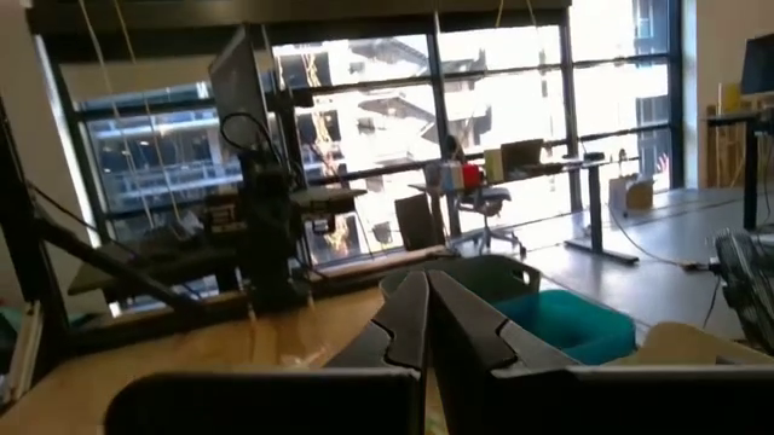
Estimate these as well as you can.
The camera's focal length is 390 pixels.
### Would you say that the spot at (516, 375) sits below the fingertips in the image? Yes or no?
yes

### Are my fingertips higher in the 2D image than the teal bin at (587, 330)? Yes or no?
yes

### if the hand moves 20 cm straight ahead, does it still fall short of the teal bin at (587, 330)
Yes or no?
yes

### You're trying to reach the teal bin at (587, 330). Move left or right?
right

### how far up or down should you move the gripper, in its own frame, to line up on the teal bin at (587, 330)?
21.9 cm down

